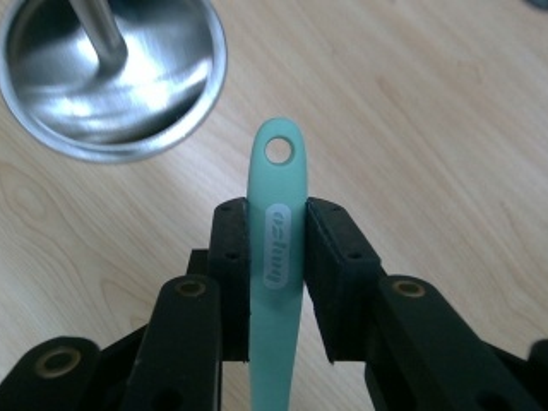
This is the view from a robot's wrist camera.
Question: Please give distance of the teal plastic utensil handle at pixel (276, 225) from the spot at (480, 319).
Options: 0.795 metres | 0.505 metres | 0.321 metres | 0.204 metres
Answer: 0.204 metres

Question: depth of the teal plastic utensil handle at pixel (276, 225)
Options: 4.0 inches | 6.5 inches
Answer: 4.0 inches

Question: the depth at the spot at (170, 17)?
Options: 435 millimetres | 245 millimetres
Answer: 245 millimetres

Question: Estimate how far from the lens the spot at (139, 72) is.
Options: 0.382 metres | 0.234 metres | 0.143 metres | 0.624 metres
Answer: 0.234 metres

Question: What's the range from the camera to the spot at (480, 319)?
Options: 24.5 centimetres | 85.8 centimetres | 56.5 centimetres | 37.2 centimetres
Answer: 24.5 centimetres

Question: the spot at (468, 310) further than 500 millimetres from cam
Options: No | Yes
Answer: No

